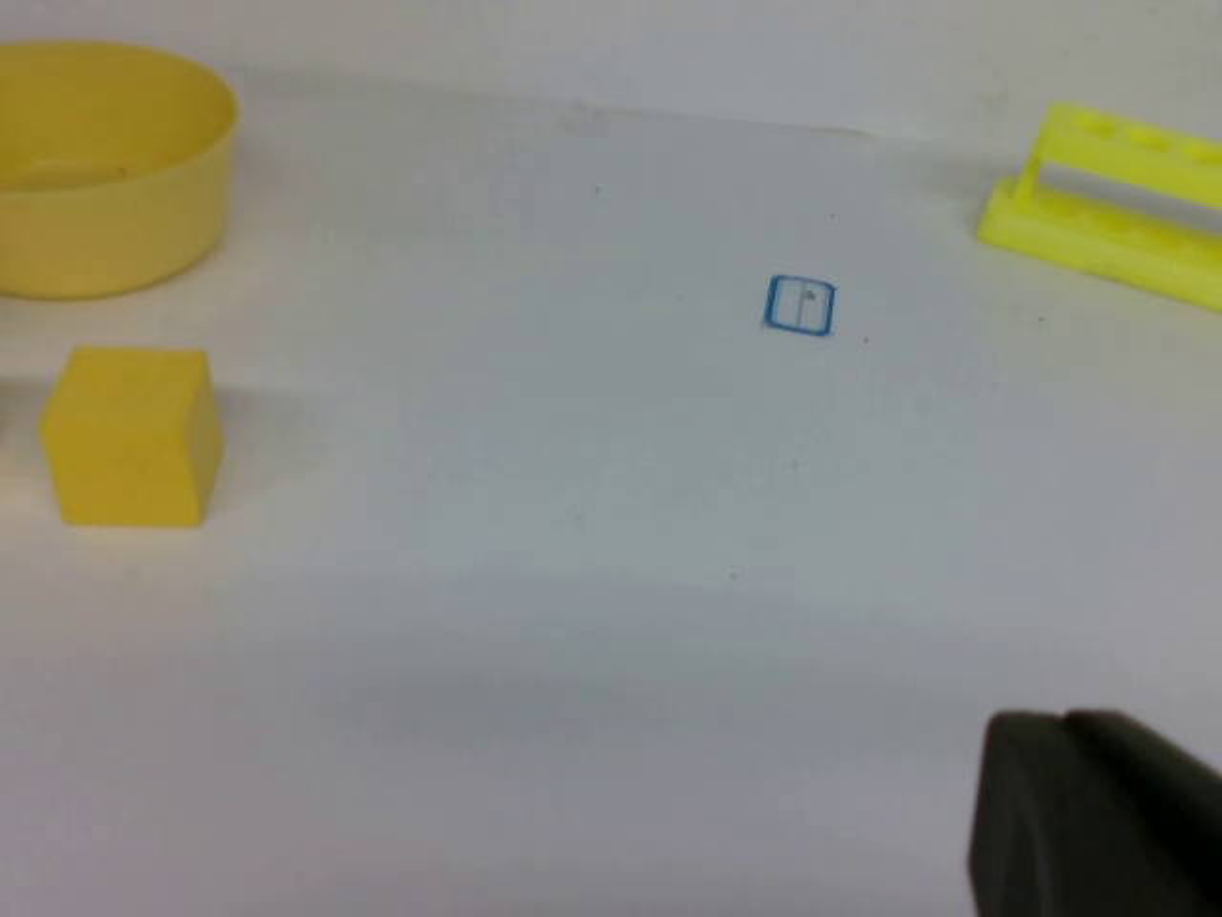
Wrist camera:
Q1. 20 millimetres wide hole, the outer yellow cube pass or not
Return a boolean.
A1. False

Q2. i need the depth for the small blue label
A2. Roughly 451 millimetres.

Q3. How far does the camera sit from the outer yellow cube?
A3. Roughly 304 millimetres.

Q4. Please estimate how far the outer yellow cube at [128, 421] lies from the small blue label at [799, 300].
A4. Roughly 256 millimetres.

